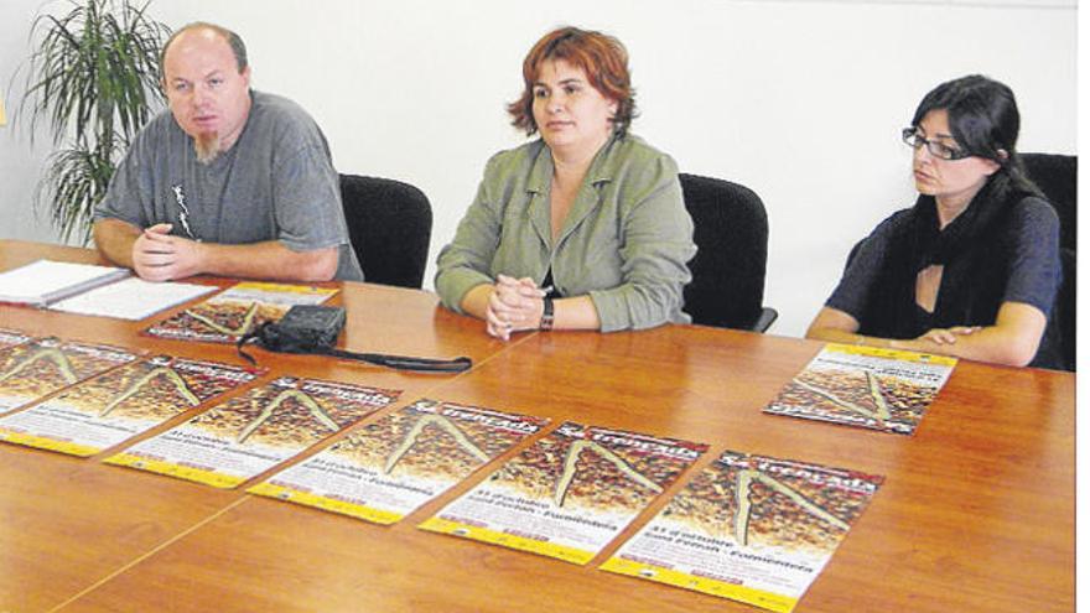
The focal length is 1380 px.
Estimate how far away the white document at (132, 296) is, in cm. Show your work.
Edge pixels: (47, 308), (217, 288)
Actual size ≈ 34.9 cm
Size in pixels = √((217 − 47)² + (308 − 288)²) = 171 px
Distance = focal length × actual size / size in pixels = 1380 × 34.9 / 171 = 281.6 cm
